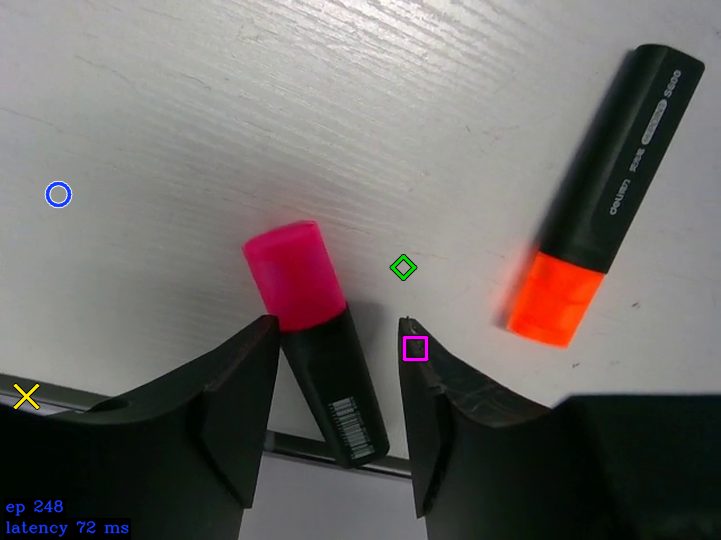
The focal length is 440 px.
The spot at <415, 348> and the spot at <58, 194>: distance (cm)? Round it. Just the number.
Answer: 12
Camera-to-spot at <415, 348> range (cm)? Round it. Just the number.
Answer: 11
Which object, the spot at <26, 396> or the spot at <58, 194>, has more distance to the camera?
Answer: spot at <26, 396>
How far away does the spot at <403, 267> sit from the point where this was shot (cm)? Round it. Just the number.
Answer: 16
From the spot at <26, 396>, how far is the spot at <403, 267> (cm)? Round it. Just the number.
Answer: 15
